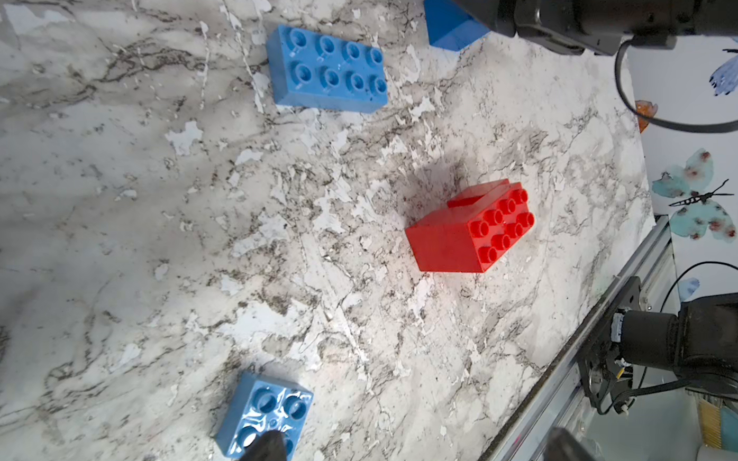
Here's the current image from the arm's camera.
Depth reading at pixel x=201, y=132? No need to be exact.
Answer:
18 cm
Give me the depth of pixel x=486, y=257. No need to be exact.
Answer:
20 cm
Straight-line distance, pixel x=486, y=425 to pixel x=348, y=349? No need to be exact.
Answer:
16 cm
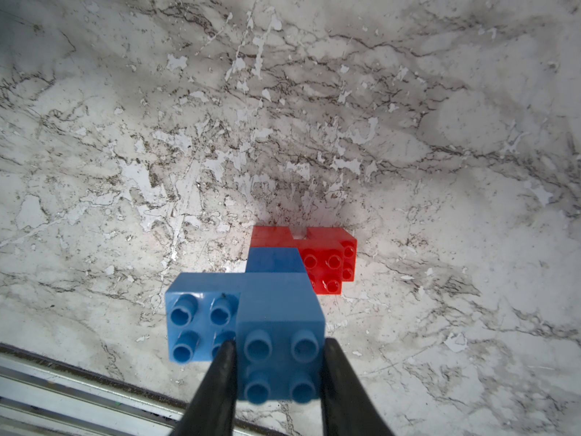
Depth reading at pixel x=135, y=187? No need to be exact.
Answer:
19 cm
Give me the depth of pixel x=541, y=382. No need to be exact.
Answer:
28 cm
Straight-line distance, pixel x=135, y=187 to pixel x=148, y=92? No need to be exact.
Answer:
7 cm
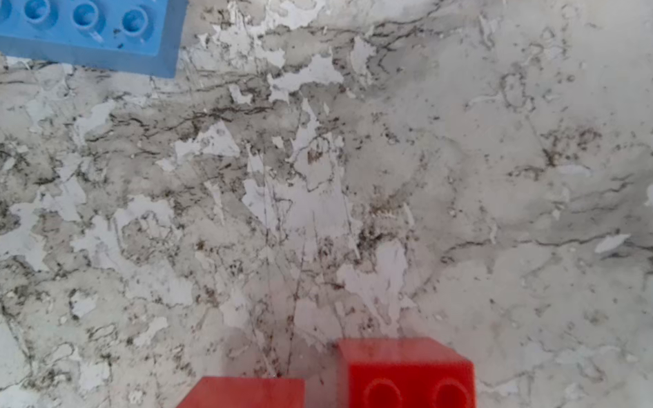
Depth reading at pixel x=46, y=212? No need to be exact.
Answer:
15 cm
Give me the depth of pixel x=585, y=210. No need to be exact.
Answer:
17 cm
Straight-line distance, pixel x=475, y=152 to pixel x=572, y=248? No need to be exact.
Answer:
4 cm
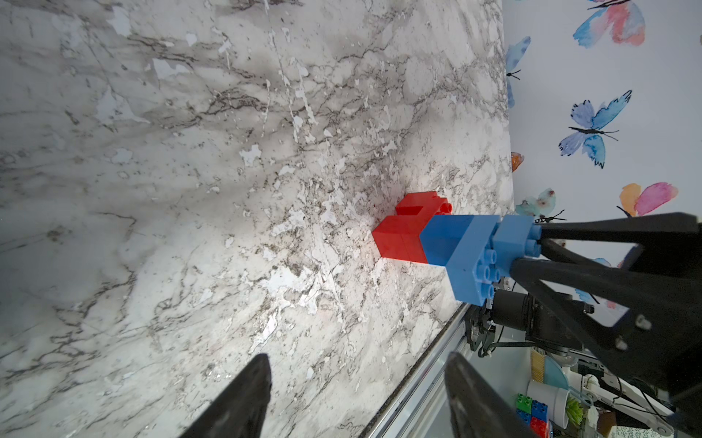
Depth reading at pixel x=441, y=13? No need to be exact.
Answer:
34 cm
Give me the depth of pixel x=199, y=349. No need to be exact.
Answer:
15 cm
Straight-line distance, pixel x=199, y=349 to pixel x=576, y=18? No need to be exact.
Answer:
84 cm
